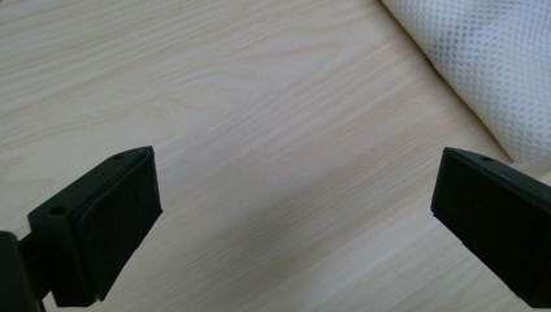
which is nearer, pixel x=443, y=273 or pixel x=82, y=12
Tell me briefly.
Of pixel x=443, y=273 and pixel x=82, y=12, the lower depth value goes to pixel x=443, y=273.
What's the camera's distance to pixel x=338, y=48? Answer in inches. Tell me briefly.
Pixel x=338, y=48 is at a depth of 7.7 inches.
what is distance of the cloth at x=487, y=64 to the camera
Answer in inches. Tell me briefly.
Measured from the camera, the cloth at x=487, y=64 is 7.1 inches away.
So how far is the cloth at x=487, y=64 from pixel x=369, y=160? Answer in inches. Tell me briefly.
Pixel x=369, y=160 lies at a distance from the cloth at x=487, y=64 of about 3.9 inches.
Tell me how far into the scene pixel x=239, y=159 sits, measured from the camera. Answer in inches. Tell me briefly.
In camera coordinates, pixel x=239, y=159 has a depth of 6.7 inches.
Say the depth of pixel x=511, y=92. Answer in inches. Tell me briefly.
Measured from the camera, pixel x=511, y=92 is 7.0 inches away.
How distant is pixel x=82, y=12 from pixel x=239, y=159? Answer in inches. Tell me briefly.
The Euclidean distance from pixel x=239, y=159 to pixel x=82, y=12 measures 5.9 inches.
